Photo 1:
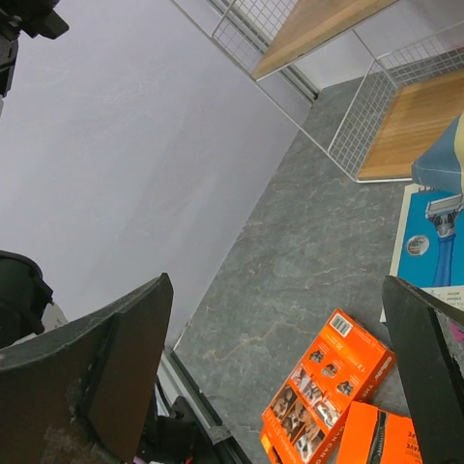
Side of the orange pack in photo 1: right.
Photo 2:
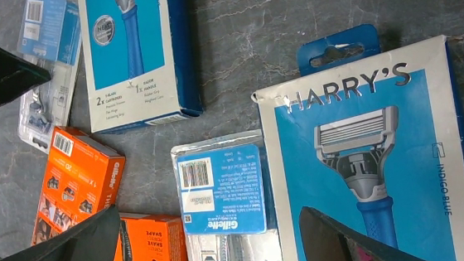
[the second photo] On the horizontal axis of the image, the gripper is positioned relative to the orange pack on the right.
